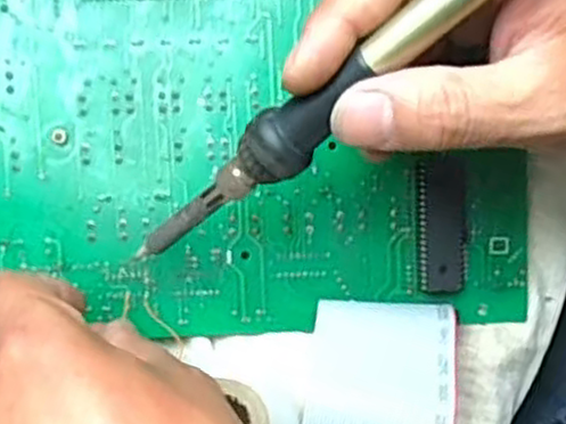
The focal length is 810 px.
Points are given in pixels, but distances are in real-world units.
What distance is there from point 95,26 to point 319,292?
134 millimetres

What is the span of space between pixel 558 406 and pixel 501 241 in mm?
112

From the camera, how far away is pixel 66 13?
1.040 feet

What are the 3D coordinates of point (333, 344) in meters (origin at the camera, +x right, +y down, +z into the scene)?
(0.018, 0.047, 0.286)

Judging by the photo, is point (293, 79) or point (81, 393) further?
point (293, 79)

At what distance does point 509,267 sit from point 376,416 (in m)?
0.095

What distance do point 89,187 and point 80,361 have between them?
11.6 centimetres

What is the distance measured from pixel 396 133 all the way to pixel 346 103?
1.7cm

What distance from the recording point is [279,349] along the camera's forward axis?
0.319 meters

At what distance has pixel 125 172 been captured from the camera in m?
0.317

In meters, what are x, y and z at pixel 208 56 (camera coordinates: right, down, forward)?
(-0.029, -0.059, 0.320)

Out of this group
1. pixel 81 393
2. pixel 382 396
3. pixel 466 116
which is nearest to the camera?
pixel 81 393

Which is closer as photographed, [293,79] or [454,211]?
[293,79]

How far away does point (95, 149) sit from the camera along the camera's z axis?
12.48 inches

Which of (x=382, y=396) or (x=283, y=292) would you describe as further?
(x=283, y=292)

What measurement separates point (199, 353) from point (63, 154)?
3.74 inches

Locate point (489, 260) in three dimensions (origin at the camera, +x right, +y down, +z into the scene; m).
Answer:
(0.083, 0.020, 0.328)

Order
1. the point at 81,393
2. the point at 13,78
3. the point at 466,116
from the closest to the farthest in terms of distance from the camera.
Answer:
the point at 81,393
the point at 466,116
the point at 13,78

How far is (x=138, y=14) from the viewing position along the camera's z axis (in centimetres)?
31.9

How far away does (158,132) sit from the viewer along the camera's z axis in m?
0.318

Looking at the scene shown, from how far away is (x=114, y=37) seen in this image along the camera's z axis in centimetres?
31.8

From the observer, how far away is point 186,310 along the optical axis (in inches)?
12.60

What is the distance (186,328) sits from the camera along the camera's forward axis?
32.0 centimetres
